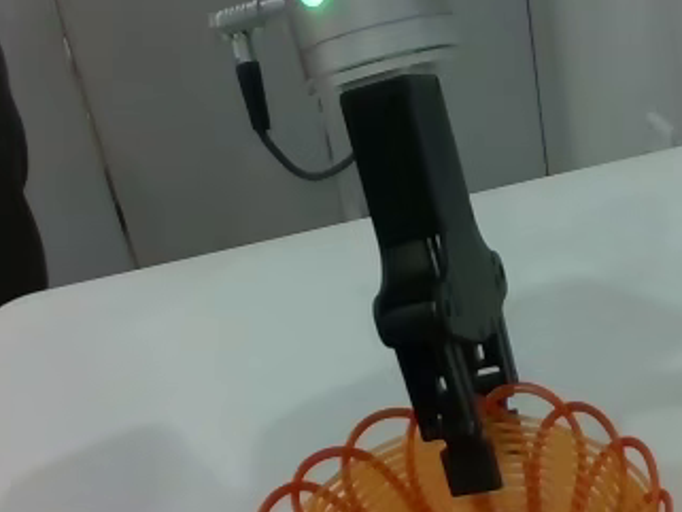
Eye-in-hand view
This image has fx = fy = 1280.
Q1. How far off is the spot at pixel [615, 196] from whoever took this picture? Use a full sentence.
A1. The spot at pixel [615, 196] sits 772 millimetres from the camera.

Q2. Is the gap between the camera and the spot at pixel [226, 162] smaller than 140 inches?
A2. Yes

